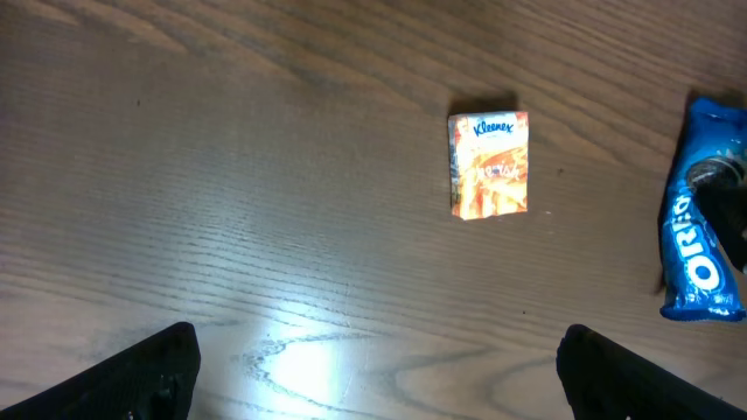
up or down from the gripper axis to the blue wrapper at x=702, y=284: down
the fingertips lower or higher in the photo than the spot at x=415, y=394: higher
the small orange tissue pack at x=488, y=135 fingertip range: 202 mm
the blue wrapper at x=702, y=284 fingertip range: 374 mm
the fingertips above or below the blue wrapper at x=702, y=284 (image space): below
